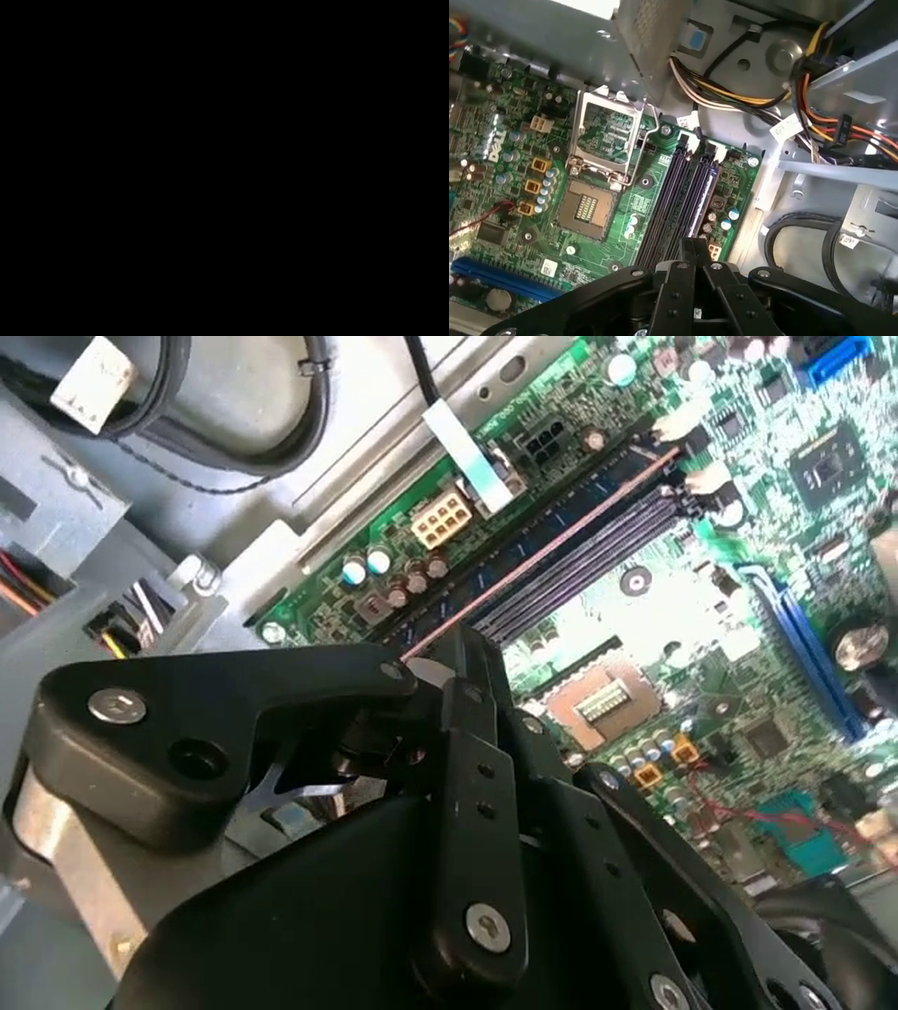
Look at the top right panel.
Jaw opening for the empty processor socket located at 588,204?
4.2 cm.
For this image, determine the depth of the empty processor socket located at 588,204.
22.0 cm.
depth of the ram located at 703,198
19.6 cm.
